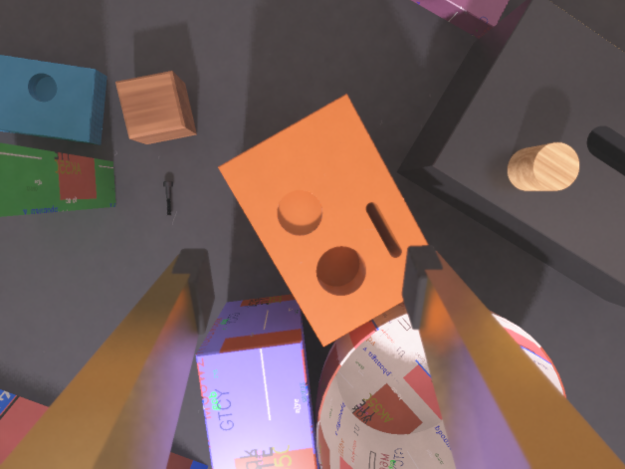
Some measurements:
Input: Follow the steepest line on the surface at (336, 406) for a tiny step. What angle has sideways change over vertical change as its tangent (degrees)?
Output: 23°
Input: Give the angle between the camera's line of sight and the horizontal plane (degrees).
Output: 84°
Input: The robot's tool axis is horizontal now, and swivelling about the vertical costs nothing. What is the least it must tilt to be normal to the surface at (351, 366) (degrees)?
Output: 90°
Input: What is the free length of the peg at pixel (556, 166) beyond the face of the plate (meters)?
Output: 0.022 metres
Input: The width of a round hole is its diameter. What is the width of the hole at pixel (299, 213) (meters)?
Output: 0.020 metres
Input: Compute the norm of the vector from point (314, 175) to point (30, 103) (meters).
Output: 0.172 metres
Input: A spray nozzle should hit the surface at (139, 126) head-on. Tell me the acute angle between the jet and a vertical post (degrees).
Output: 0°
